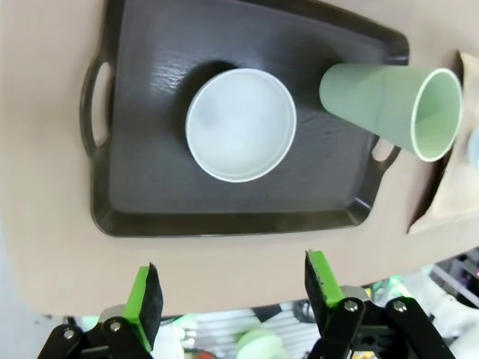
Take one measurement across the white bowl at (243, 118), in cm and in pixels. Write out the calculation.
Real size: about 12.5 cm
Edges: (240, 69), (240, 182)
Apparent size = 182 - 69 = 113 px
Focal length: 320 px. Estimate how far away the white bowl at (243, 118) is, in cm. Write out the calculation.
Depth = focal length * real size / apparent size = 320 * 12.5 / 113 = 35.4 cm
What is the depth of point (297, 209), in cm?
47.0
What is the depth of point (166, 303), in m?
0.45
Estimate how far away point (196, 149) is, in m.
0.34
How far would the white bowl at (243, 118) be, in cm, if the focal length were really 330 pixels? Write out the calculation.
Depth = focal length * real size / apparent size = 330 * 12.5 / 113 = 36.5 cm
